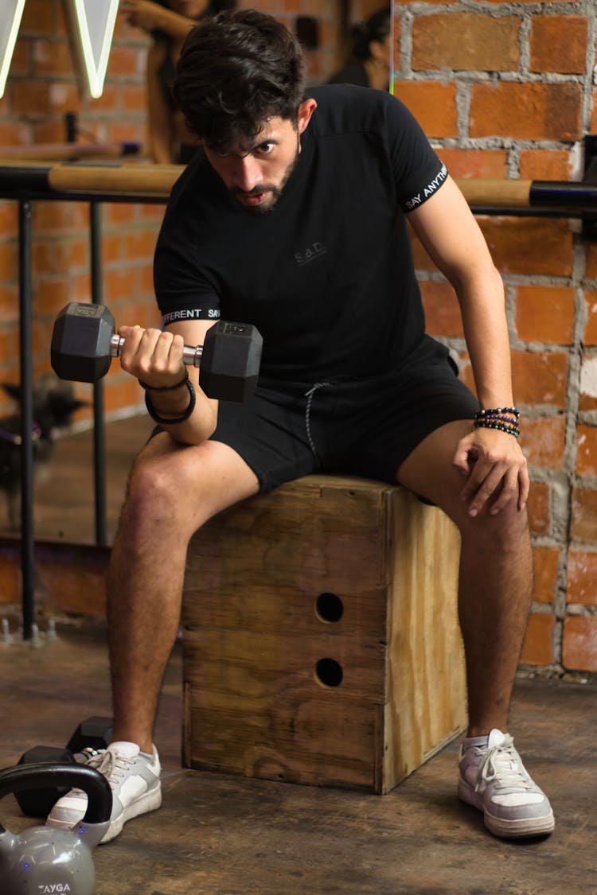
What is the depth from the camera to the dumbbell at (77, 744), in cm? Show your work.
Opposite edges: (108, 717), (25, 816)
Physical size across the view ≈ 19.3 cm
Size in the image = √((108 − 25)² + (816 − 717)²) = 129 px
Focal length ≈ 2310 px
Distance from the camera = focal length × physical size ÷ size in the image = 2310 × 19.3 ÷ 129 = 345.6 cm
